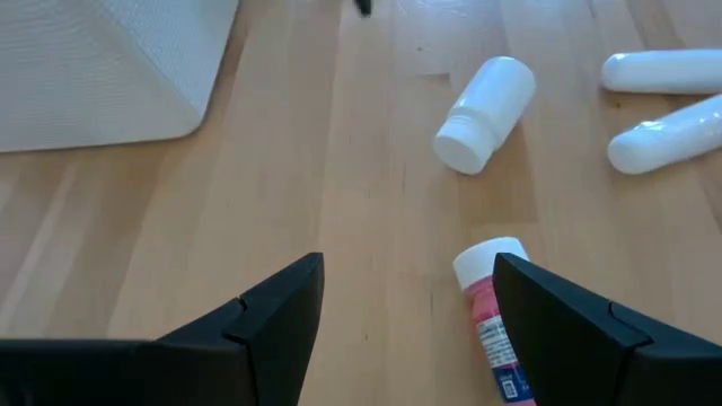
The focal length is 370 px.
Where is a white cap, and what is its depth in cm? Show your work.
Position in the image: (475, 259)
Edge pixels: (455, 273), (521, 243)
Size in pixels = √((521 − 455)² + (273 − 243)²) = 72 px
True size ≈ 3.8 cm
Depth = focal length × true size / size in pixels = 370 × 3.8 / 72 = 19.5 cm
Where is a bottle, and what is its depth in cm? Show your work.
Position in the image: (494, 97)
Edge pixels: (450, 166), (519, 61)
Size in pixels = √((519 − 450)² + (166 − 61)²) = 126 px
True size ≈ 8.1 cm
Depth = focal length × true size / size in pixels = 370 × 8.1 / 126 = 23.8 cm
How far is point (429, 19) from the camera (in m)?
0.323
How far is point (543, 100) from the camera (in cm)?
26.6
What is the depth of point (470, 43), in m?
0.303
